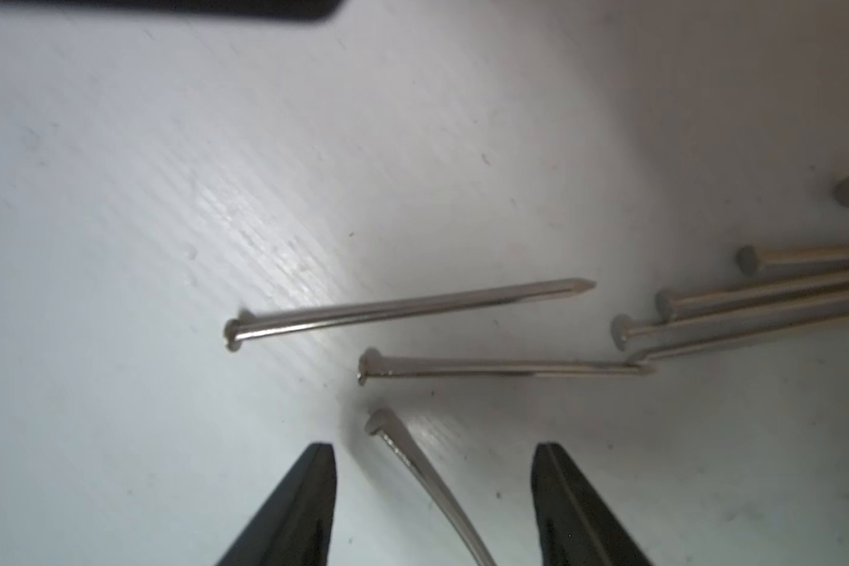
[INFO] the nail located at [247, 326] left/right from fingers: left 0.045 m
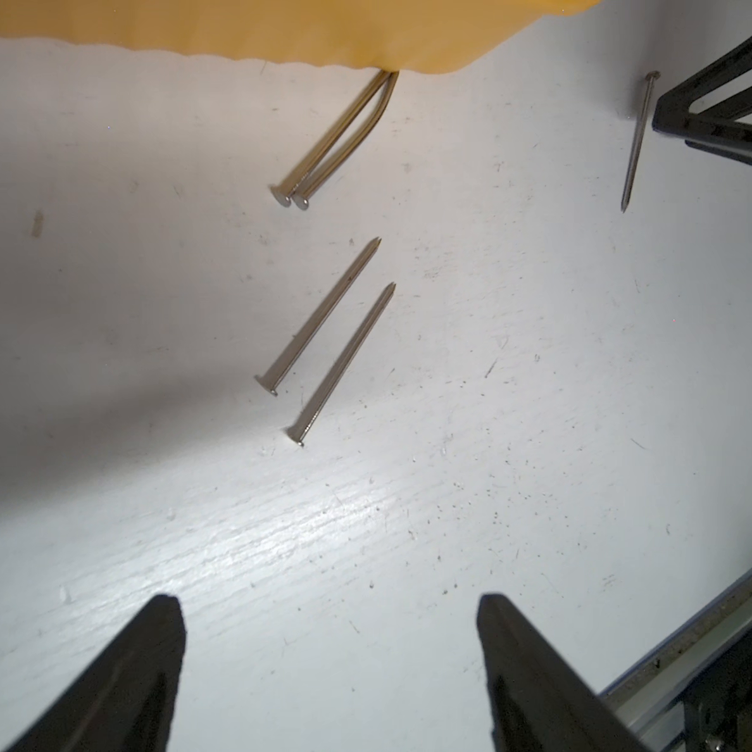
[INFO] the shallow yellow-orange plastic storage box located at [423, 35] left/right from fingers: right 0.030 m
